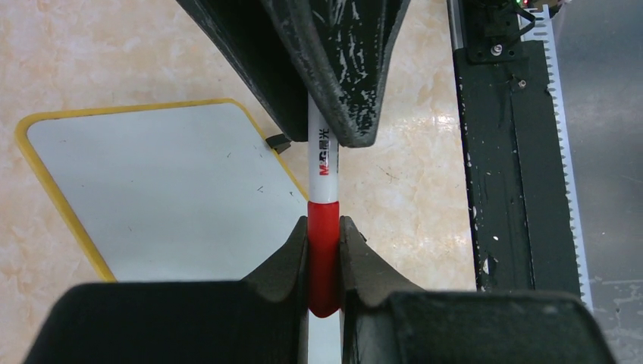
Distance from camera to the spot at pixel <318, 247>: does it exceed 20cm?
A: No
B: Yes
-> A
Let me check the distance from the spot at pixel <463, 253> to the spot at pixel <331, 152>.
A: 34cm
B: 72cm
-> A
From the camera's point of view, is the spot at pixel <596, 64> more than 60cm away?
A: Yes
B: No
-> B
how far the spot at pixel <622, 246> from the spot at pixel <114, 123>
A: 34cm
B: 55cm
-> B
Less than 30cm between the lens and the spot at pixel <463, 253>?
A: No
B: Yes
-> A
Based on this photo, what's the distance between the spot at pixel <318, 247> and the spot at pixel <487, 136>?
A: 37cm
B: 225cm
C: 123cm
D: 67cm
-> A
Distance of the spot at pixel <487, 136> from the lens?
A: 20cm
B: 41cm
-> B
